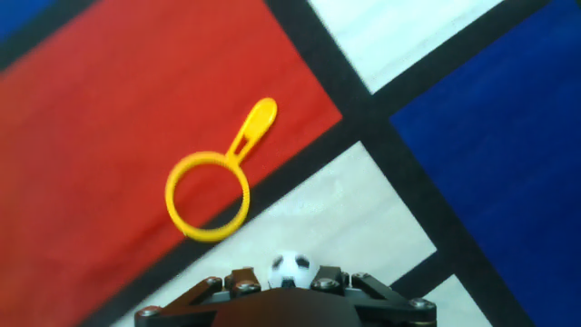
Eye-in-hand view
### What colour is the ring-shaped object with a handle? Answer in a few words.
Yellow

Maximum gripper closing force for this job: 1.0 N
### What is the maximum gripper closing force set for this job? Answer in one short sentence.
The maximum gripper closing force is 1.0 N.

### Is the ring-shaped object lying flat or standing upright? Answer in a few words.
Lying flat

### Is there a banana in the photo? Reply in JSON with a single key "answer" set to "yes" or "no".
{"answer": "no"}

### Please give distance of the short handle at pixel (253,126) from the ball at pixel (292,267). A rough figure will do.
roughly 106 millimetres

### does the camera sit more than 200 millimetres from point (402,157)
yes

